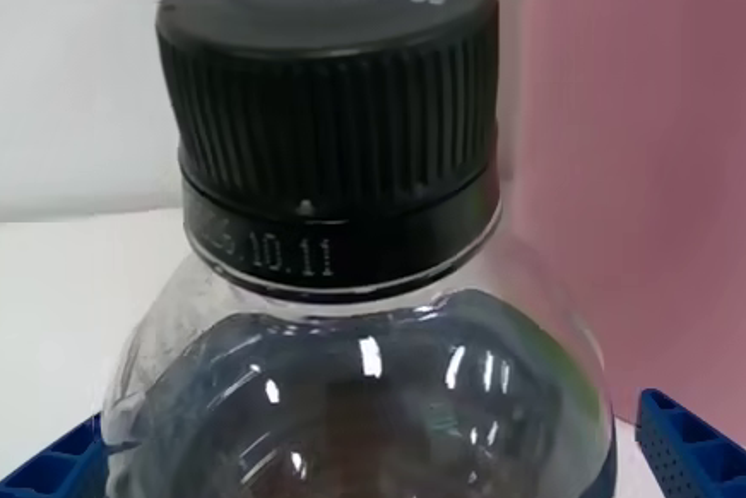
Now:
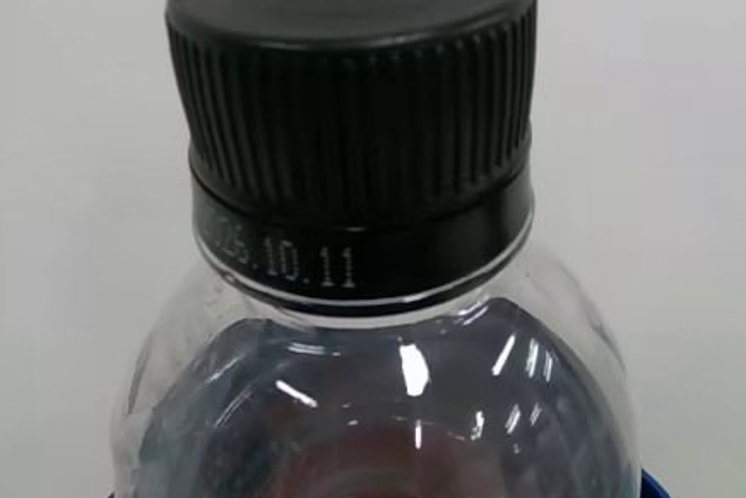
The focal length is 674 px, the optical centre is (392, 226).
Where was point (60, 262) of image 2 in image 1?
out of view
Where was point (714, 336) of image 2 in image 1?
out of view
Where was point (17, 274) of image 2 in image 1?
out of view
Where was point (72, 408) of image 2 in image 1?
out of view
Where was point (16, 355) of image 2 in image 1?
out of view
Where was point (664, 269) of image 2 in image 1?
out of view
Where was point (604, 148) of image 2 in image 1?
out of view
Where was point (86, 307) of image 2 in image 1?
out of view
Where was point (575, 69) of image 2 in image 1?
out of view
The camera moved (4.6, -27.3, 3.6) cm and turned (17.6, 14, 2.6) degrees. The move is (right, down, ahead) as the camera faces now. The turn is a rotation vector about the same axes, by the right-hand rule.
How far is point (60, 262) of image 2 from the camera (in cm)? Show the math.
In image 1: out of view, so can't triangulate
Estimated depth: about 19.0 cm
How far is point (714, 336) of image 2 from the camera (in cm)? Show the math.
In image 1: out of view, so can't triangulate
Estimated depth: about 26.5 cm
